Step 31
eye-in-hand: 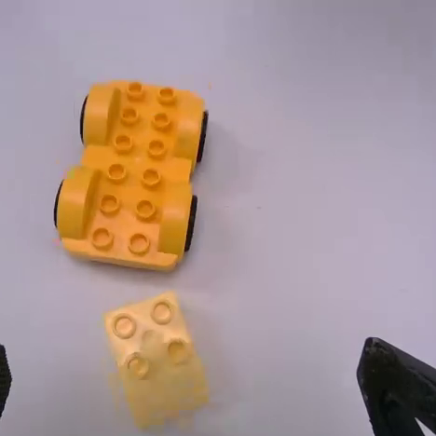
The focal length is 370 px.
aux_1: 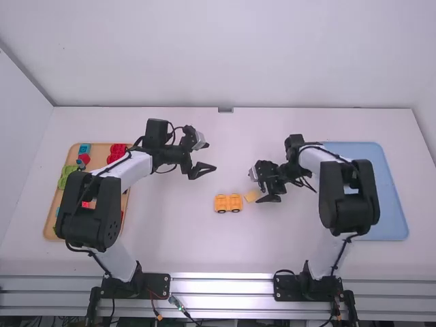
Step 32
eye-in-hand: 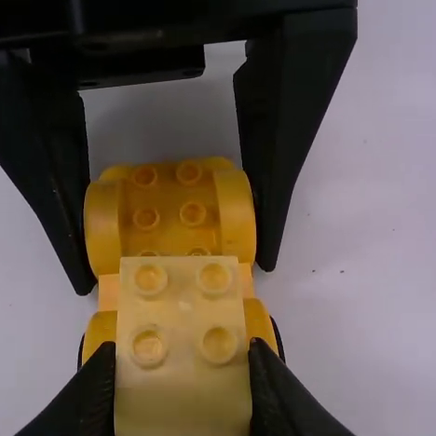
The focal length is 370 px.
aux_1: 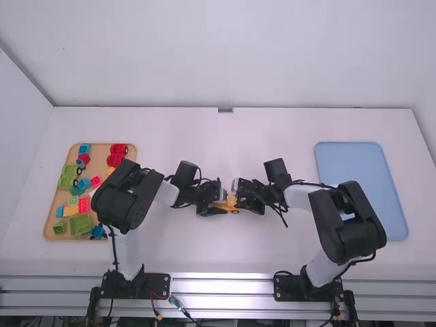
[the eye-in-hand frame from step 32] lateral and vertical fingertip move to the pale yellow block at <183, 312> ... 0.0 inches to the right / 0.5 inches up
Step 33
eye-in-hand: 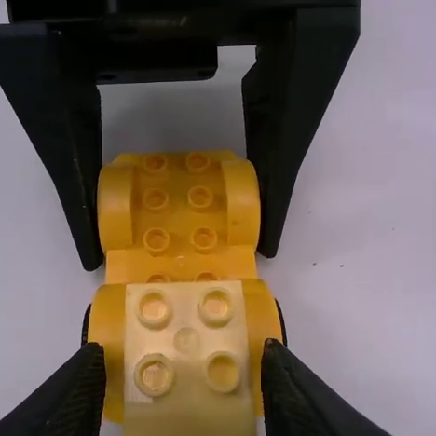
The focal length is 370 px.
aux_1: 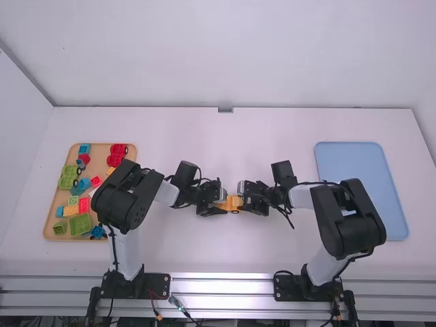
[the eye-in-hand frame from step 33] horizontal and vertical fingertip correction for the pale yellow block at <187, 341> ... 0.1 inches to the right / 0.2 inches up
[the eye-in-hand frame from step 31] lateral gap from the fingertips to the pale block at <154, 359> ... 0.4 inches to the left
